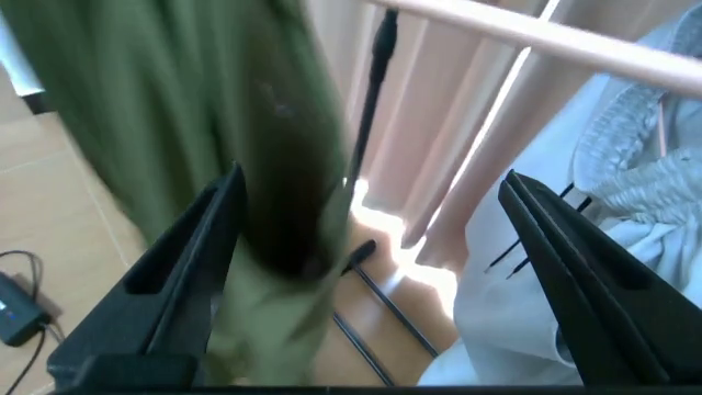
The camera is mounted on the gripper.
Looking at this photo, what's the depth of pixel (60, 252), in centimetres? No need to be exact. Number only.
108

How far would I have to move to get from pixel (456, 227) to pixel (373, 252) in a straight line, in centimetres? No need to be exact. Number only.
30

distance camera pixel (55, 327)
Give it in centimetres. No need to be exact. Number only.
96

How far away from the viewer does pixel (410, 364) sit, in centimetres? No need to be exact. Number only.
99

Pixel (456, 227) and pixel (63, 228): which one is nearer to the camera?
pixel (456, 227)

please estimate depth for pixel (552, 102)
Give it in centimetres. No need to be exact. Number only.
62

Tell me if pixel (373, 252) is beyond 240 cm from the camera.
no

